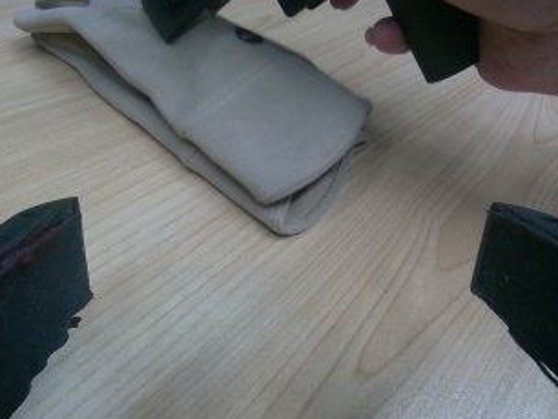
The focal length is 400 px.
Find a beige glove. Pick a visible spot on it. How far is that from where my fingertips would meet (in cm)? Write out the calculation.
Where the fingertips would meet: at (278, 223), depth: about 11.2 cm
Beige glove: at (221, 95), depth: about 18.5 cm
Forward = object depth - fingertip depth = 18.5 - 11.2 = 7.3 cm
Right of the fingertips: about -2.0 cm
Down from the fingertips: about -5.6 cm
Distance = sqrt(forward^2 + right^2 + down^2) = sqrt(7.3^2 + (-2.0)^2 + (-5.6)^2) = 9.4 cm
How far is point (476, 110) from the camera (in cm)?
24.6
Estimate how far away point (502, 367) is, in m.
0.126
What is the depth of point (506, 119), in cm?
24.1
